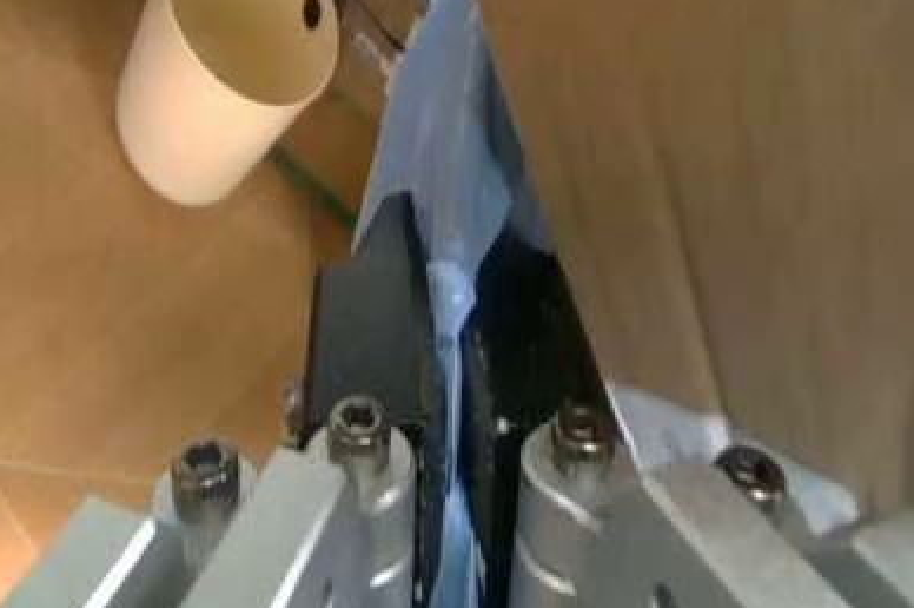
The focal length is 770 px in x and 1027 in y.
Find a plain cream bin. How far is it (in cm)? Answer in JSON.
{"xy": [236, 38], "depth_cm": 104.5}
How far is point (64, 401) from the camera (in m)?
0.87
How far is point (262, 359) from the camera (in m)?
1.03
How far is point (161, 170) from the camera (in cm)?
97.1
